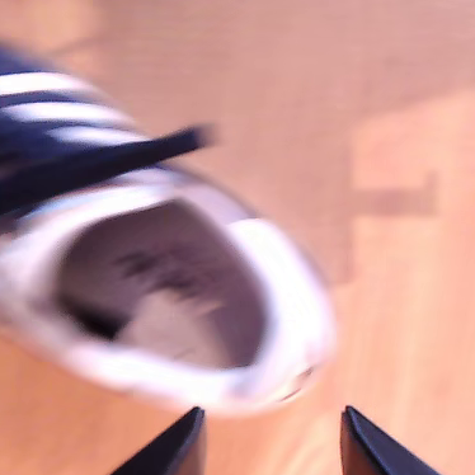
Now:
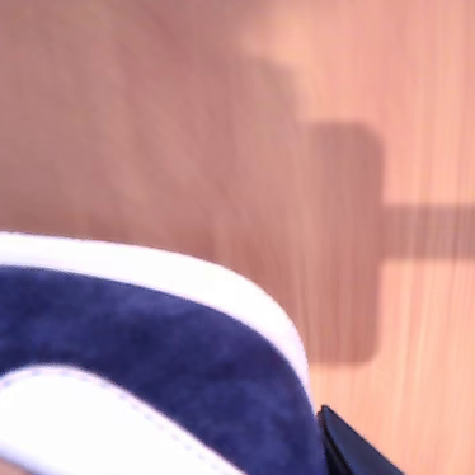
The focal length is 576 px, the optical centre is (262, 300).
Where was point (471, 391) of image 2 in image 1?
out of view
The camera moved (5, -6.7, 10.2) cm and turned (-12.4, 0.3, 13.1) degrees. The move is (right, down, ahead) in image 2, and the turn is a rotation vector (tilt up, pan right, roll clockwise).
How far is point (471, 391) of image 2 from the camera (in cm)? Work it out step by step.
Same point in image 1: out of view, so can't triangulate
Estimated depth ≈ 16.8 cm
